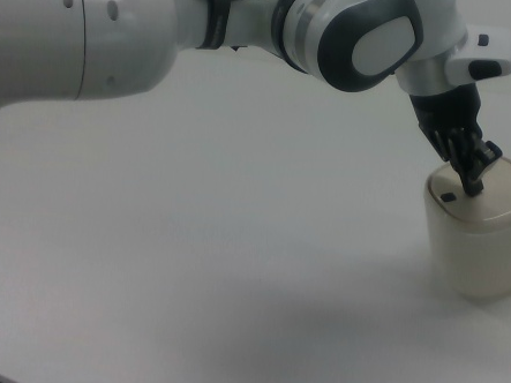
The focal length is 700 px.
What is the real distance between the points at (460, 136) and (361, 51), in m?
0.201
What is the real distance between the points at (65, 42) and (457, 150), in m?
0.461
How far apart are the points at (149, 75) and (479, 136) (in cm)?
39.1
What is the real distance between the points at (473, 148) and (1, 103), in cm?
49.8
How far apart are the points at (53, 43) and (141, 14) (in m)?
0.067
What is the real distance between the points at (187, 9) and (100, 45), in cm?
15.0
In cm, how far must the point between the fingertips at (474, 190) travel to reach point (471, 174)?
6.0
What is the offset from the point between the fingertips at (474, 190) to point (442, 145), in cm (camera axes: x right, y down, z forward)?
-4.7, -5.8, -4.0
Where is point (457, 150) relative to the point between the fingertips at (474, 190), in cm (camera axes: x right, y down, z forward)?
-3.4, -5.4, -6.5
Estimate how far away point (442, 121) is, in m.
0.764
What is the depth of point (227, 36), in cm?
70.7
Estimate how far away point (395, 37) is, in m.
0.655
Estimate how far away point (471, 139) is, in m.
0.775
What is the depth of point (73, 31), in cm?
51.2
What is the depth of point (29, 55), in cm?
50.3
